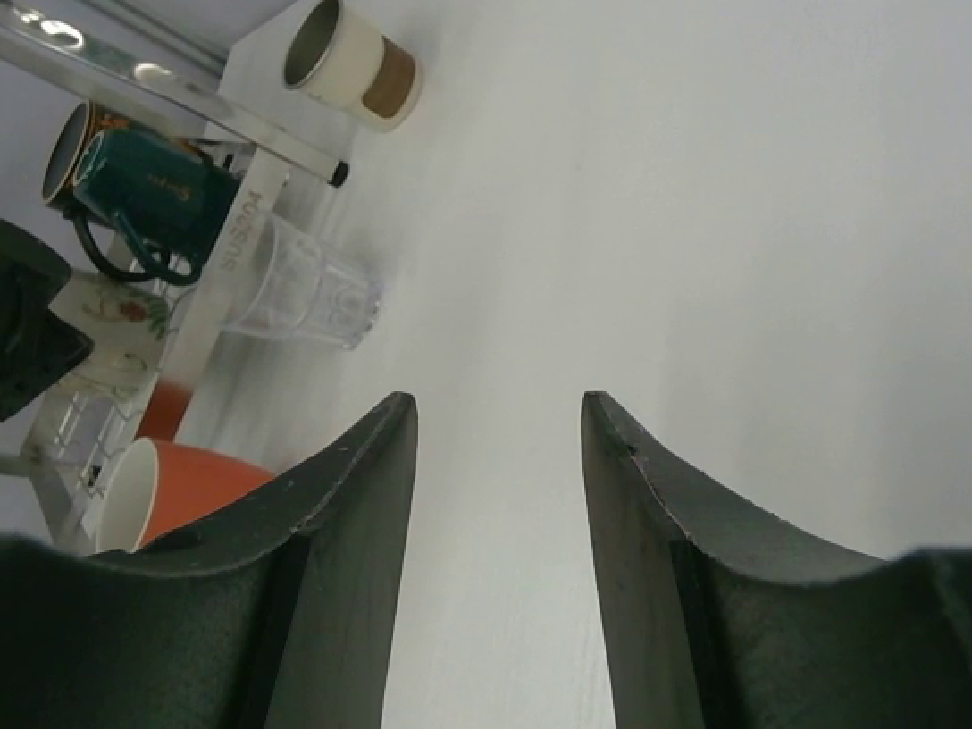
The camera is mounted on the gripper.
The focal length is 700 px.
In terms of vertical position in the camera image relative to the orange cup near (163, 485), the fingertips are further up.
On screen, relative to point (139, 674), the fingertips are higher.
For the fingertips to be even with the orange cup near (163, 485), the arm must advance 10.7cm.
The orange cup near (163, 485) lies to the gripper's left.
